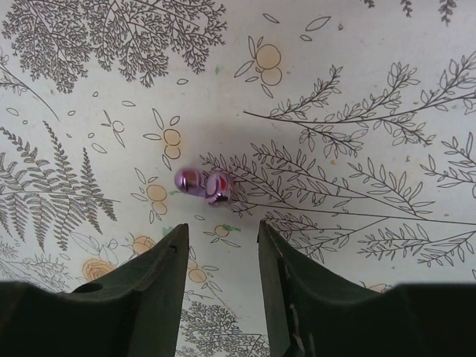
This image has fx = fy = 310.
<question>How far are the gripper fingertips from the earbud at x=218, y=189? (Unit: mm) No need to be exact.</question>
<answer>The earbud at x=218, y=189 is 21 millimetres away.</answer>
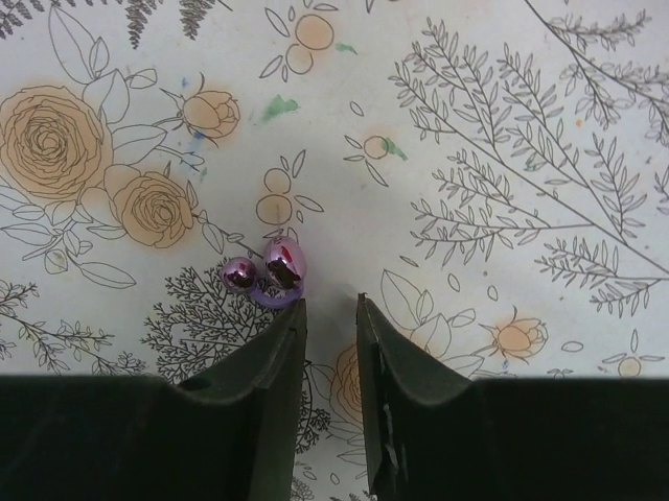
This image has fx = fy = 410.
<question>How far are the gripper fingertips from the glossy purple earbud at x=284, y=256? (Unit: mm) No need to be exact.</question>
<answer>The glossy purple earbud at x=284, y=256 is 25 millimetres away.</answer>
